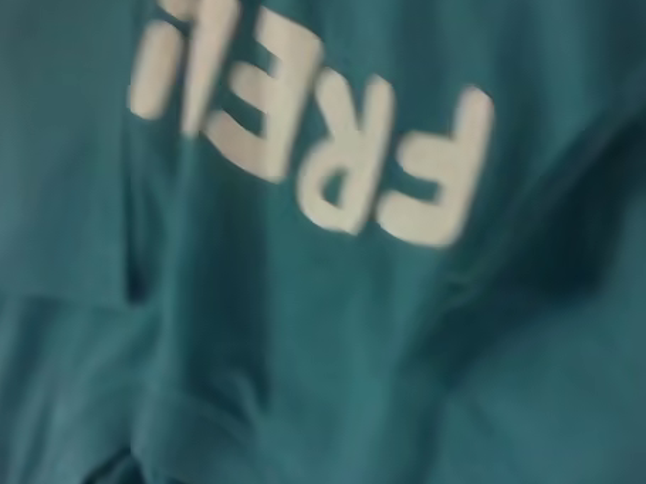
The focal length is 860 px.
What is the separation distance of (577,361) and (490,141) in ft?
0.219

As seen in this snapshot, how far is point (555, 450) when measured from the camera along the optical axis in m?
0.233

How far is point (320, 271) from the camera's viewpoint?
0.945 feet

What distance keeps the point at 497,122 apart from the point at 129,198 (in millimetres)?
154

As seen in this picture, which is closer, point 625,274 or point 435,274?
point 625,274

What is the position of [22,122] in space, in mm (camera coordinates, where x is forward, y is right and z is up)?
(376, -130, 52)

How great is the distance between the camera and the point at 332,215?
285 mm

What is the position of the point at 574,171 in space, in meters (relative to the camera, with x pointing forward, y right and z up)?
(0.233, 0.068, 0.019)

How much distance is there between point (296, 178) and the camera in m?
0.295

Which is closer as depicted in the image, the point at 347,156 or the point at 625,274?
the point at 625,274

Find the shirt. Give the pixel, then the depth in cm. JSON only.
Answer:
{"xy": [428, 372], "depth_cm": 25.9}

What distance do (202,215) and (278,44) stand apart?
6.6 cm

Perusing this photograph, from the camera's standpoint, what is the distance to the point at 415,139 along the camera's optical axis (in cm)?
26.5

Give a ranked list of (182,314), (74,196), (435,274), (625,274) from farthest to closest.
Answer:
(74,196) > (182,314) > (435,274) > (625,274)

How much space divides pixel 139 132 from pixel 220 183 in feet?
0.148

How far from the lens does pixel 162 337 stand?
30.8 cm

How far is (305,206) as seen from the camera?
292mm

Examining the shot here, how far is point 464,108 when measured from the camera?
0.255m
